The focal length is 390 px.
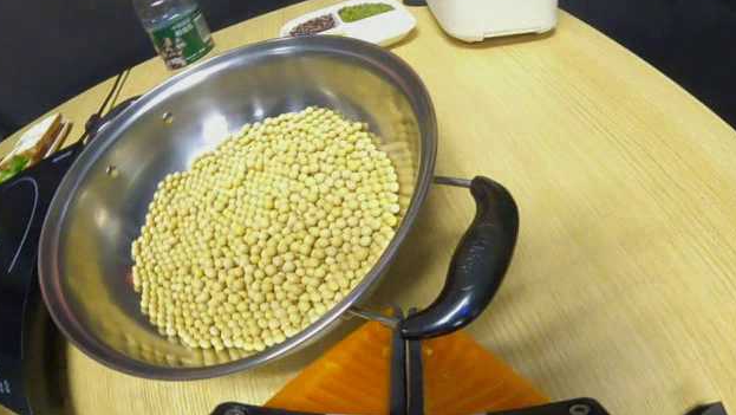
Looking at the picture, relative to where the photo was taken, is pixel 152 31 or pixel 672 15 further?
pixel 672 15

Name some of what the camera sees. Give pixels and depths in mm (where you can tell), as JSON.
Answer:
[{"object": "water bottle", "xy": [169, 6]}, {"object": "divided dish", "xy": [349, 23], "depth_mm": 385}, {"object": "steel pot", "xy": [116, 189], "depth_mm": 242}, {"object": "wooden table", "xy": [647, 189], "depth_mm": 182}]

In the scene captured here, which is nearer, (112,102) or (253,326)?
(253,326)

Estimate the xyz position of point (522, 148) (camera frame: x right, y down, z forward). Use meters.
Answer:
(0.101, -0.042, 0.230)

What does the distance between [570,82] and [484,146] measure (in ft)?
0.364

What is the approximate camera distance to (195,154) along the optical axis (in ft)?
0.900

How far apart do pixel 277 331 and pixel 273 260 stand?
4.7 cm

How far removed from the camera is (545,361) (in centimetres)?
14.7

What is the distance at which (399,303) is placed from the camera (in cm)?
18.6

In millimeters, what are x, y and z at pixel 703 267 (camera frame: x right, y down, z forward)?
(177, 47, 142)

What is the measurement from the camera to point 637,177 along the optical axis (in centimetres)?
19.0

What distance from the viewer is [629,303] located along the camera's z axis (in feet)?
0.489

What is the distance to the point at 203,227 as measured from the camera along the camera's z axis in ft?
0.755

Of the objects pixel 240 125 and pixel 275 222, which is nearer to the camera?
pixel 275 222

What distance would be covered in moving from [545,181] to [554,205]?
0.020 metres

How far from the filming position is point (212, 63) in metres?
0.260

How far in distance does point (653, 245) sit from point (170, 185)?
0.321 meters

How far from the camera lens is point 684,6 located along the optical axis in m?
0.385
